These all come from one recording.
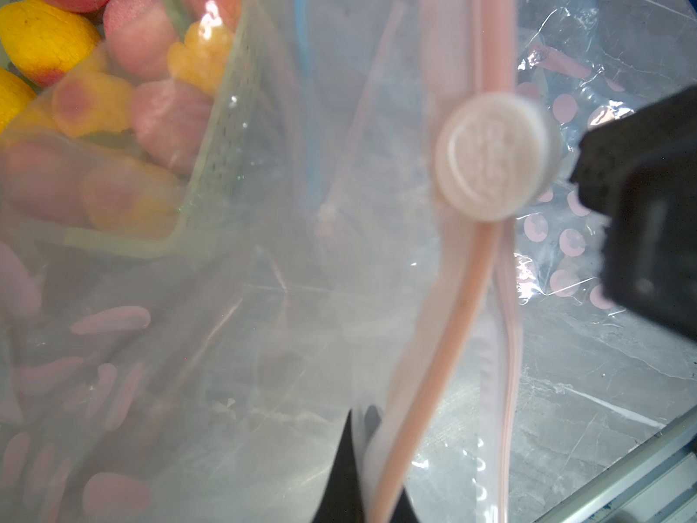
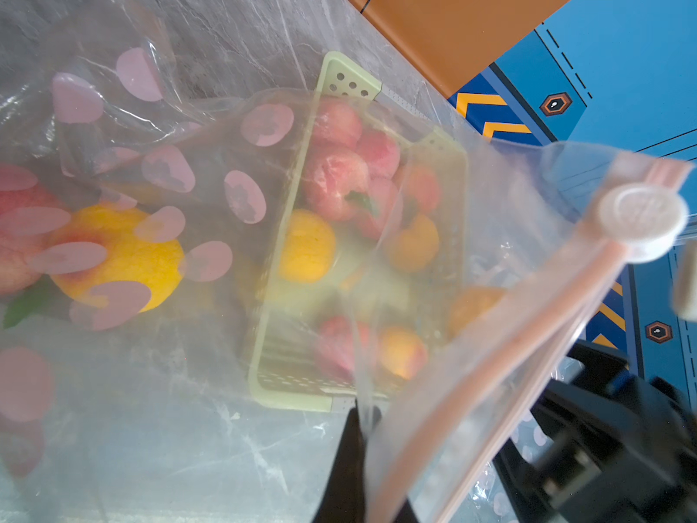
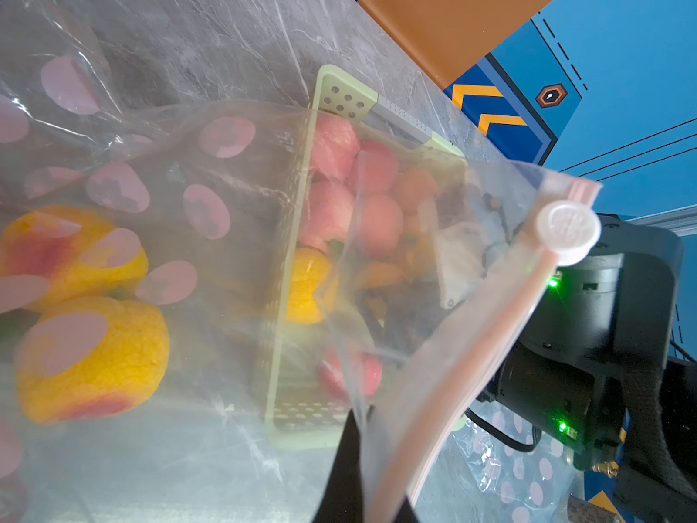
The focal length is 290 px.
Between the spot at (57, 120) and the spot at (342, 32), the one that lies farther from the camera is the spot at (342, 32).
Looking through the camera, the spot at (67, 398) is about 175 mm away.
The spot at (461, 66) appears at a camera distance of 487 mm.
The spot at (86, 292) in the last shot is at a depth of 207 mm.
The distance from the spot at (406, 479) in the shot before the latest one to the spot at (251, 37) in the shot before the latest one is 400 mm.
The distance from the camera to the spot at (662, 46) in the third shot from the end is 357 mm.
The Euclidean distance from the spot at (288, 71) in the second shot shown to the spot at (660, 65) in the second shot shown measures 528 mm.
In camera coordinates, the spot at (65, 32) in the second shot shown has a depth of 245 mm.
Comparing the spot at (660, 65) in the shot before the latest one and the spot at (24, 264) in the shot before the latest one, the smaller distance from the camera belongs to the spot at (24, 264) in the shot before the latest one.
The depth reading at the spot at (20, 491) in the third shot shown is 195 mm.
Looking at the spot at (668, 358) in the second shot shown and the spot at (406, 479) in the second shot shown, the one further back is the spot at (668, 358) in the second shot shown.
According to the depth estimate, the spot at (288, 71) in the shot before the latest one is 346 mm from the camera.
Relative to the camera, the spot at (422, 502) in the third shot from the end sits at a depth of 247 mm.
